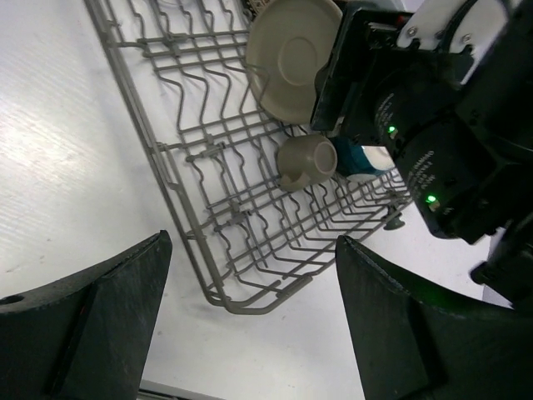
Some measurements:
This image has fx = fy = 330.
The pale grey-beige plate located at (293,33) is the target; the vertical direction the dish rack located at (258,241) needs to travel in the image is up.
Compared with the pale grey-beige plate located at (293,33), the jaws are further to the left in the image.
